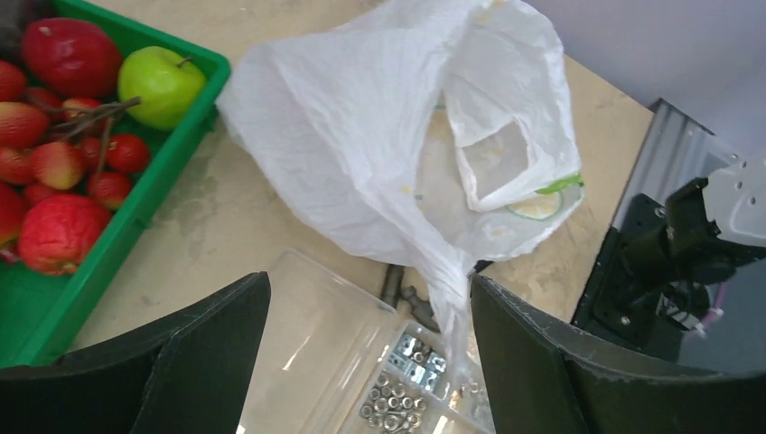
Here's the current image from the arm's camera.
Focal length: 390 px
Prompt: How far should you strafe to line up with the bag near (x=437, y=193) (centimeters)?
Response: Approximately 6.6 cm to the right.

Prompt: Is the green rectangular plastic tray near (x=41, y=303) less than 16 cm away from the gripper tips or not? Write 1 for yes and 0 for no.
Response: 0

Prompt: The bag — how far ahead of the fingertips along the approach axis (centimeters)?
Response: About 24.7 cm, forward only.

